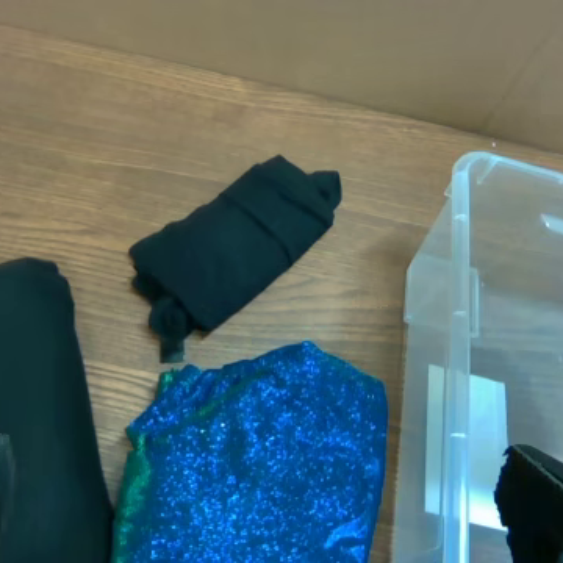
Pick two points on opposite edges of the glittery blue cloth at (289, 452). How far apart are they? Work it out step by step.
True span ≈ 17.3 cm
Edges: (132, 452), (383, 452)
Apparent span = 383 − 132 = 251 px
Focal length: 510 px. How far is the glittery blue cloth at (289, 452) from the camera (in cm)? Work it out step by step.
Depth = focal length × true span / apparent span = 510 × 17.3 / 251 = 35.2 cm
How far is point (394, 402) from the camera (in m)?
0.43
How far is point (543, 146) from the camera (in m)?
0.63
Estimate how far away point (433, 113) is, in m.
0.61
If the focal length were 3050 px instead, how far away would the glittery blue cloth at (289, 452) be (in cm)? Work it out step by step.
Depth = focal length × true span / apparent span = 3050 × 17.3 / 251 = 210.2 cm
